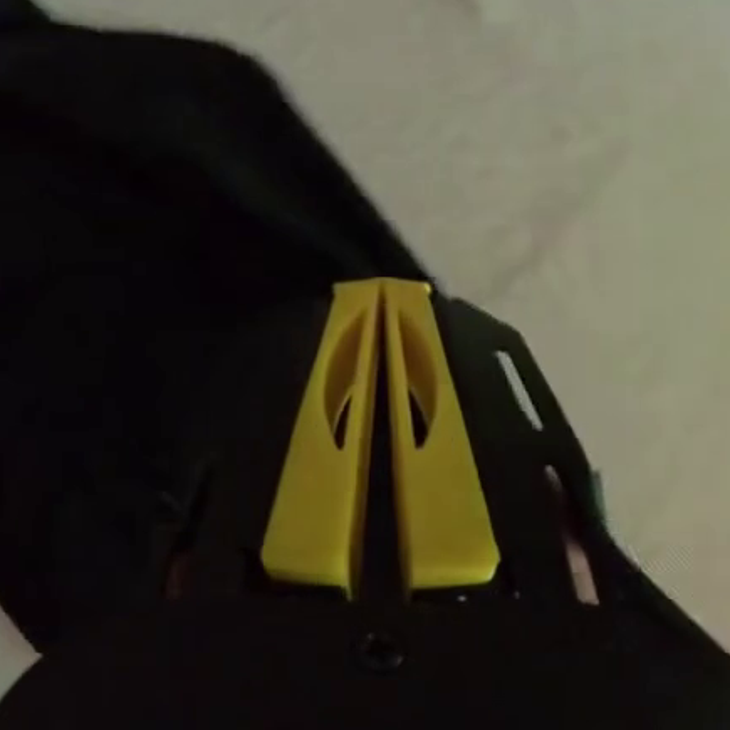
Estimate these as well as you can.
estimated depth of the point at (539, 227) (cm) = 25.0
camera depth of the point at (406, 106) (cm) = 25.3
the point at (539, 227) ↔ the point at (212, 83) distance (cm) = 21.9
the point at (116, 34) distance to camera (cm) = 24.8
